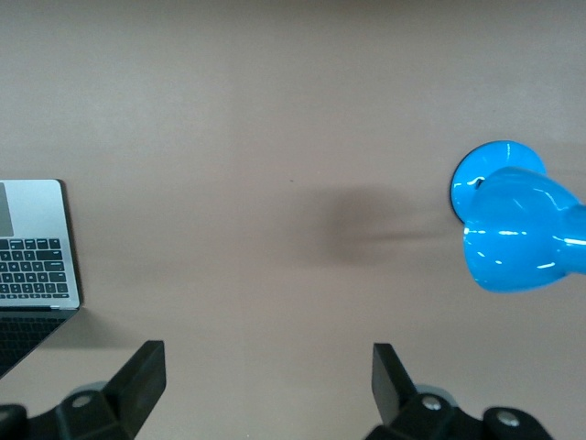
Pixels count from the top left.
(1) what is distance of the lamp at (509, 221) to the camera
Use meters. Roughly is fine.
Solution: ~0.30 m.
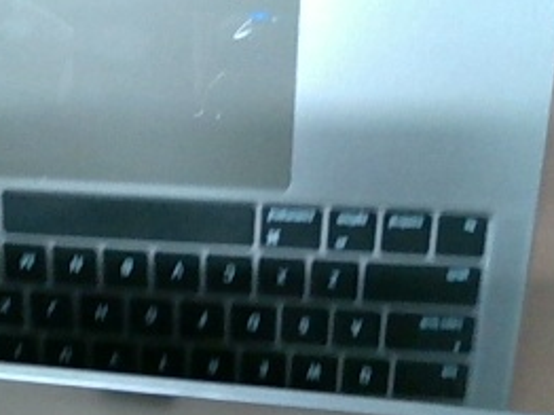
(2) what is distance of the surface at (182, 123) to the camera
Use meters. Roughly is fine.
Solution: ~0.28 m.
